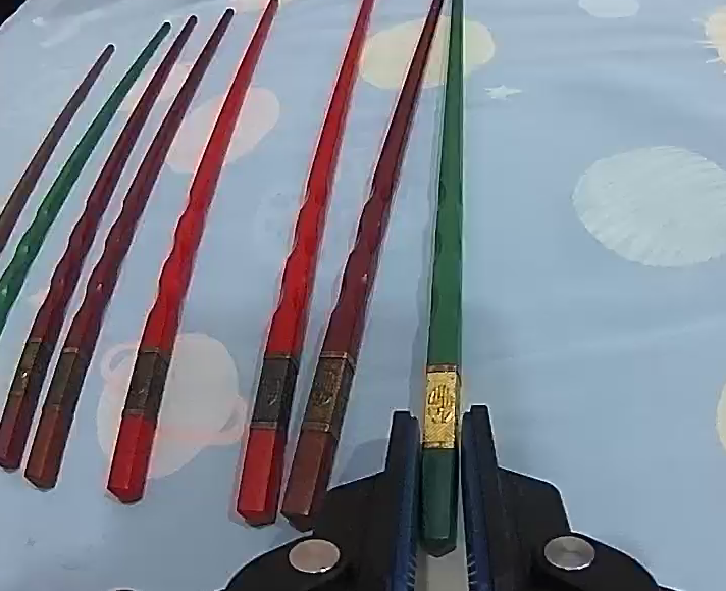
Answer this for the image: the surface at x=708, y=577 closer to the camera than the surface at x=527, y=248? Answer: Yep
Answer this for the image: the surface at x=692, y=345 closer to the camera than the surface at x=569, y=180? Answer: Yep
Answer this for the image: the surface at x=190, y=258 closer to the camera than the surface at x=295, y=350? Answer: Nope
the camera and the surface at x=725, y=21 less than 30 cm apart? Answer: Yep
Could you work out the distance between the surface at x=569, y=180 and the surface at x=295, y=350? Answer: Approx. 8.8 cm
